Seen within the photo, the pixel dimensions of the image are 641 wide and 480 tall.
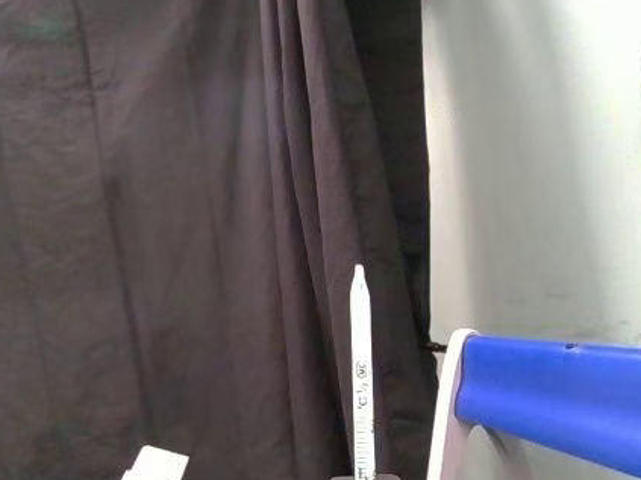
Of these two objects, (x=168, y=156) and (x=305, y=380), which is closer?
(x=305, y=380)

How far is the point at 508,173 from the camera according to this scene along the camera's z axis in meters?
1.085

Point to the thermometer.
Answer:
[364,408]

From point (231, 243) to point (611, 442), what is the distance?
3.018 ft

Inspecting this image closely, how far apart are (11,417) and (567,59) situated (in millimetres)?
1179

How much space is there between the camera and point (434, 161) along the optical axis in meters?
1.345

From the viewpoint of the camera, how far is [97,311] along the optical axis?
3.821 feet

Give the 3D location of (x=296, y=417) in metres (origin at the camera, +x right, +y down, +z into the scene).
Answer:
(-0.041, 0.302, 0.999)

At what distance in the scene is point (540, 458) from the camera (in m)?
1.030

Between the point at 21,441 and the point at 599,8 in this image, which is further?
the point at 21,441

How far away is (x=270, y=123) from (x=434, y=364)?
1.835ft

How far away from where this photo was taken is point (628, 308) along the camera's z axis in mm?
834

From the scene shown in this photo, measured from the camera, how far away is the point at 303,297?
1.019 m

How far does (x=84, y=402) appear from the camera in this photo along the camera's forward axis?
1149 mm

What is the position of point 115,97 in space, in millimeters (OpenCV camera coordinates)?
(-404, -280, 1201)

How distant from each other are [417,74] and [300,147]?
0.377m

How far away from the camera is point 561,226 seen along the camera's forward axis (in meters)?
0.956

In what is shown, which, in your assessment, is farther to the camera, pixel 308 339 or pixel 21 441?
pixel 21 441
